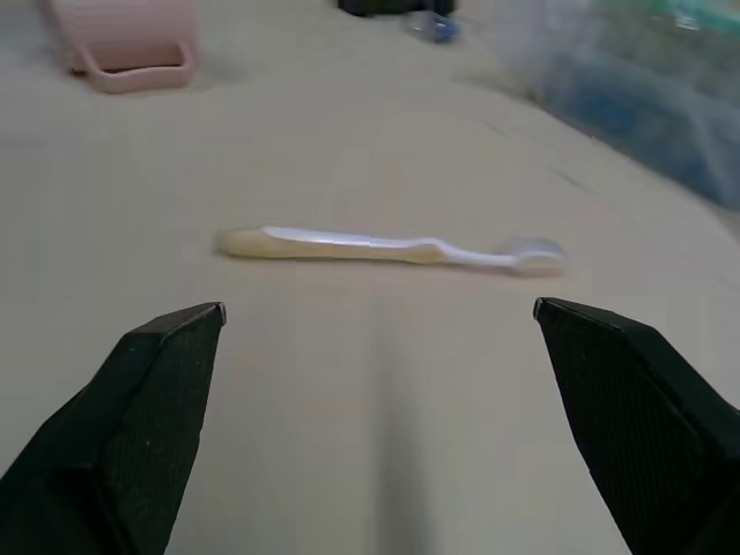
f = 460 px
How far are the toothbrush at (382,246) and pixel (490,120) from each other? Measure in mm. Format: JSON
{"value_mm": 247}
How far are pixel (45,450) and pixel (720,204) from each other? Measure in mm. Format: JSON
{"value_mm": 435}
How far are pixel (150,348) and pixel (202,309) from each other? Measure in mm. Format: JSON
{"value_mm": 27}
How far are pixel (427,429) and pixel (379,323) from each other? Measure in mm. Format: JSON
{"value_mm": 53}
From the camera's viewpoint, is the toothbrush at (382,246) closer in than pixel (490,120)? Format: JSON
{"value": true}
